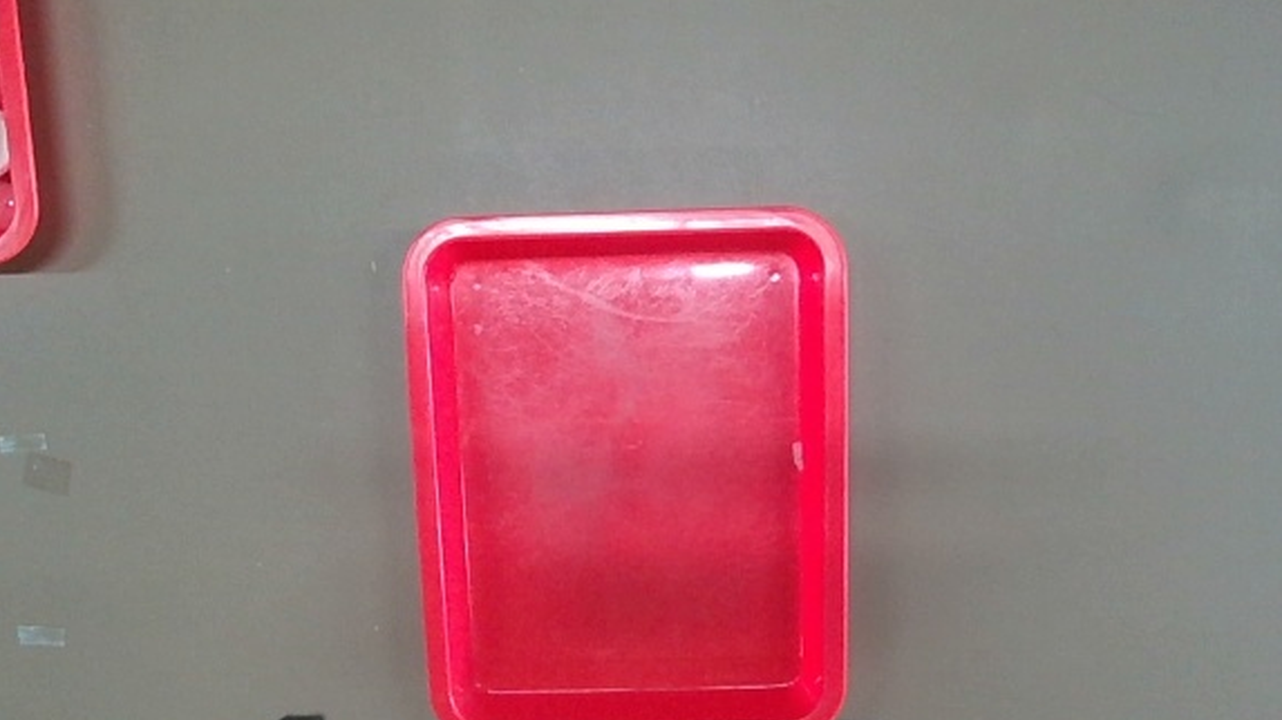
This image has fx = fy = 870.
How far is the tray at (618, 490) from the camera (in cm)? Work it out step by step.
True size ≈ 26.7 cm
Edge pixels: (414, 487), (846, 473)
Size in pixels = √((846 - 414)² + (487 - 473)²) = 432 px
Depth = focal length · true size / size in pixels = 870 · 26.7 / 432 = 53.8 cm
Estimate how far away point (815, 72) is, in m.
0.526
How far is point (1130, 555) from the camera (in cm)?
56.2
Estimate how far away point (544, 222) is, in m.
0.521
